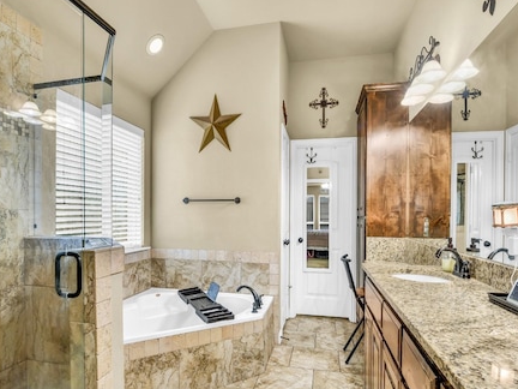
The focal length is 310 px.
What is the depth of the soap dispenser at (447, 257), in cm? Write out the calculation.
Opposite edges: (447, 239), (453, 273)
Physical span ≈ 23.8 cm
Span in pixels = √((453 − 447)² + (273 − 239)²) = 35 px
Depth = focal length × physical span / span in pixels = 310 × 23.8 / 35 = 210.8 cm
